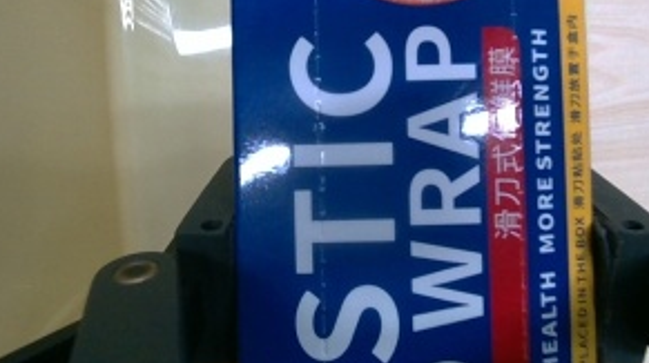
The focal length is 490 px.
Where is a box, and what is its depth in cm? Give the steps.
Location: (411, 50)
Edge pixels: (237, 154), (587, 146)
Apparent size = sqrt((587 - 237)^2 + (154 - 146)^2) = 350 px
Physical size ≈ 5.1 cm
Distance = focal length * physical size / apparent size = 490 * 5.1 / 350 = 7.1 cm
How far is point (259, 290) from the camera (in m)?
0.070
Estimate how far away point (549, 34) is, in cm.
7.0
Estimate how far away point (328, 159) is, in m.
0.069
